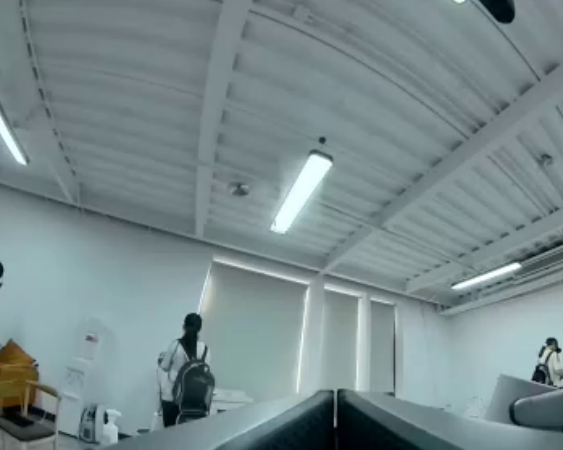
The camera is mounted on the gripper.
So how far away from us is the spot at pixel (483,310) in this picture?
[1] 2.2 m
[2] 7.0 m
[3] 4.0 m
3

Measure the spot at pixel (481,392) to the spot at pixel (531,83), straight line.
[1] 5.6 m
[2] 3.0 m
1

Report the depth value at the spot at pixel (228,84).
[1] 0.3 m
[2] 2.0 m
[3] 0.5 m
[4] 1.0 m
2

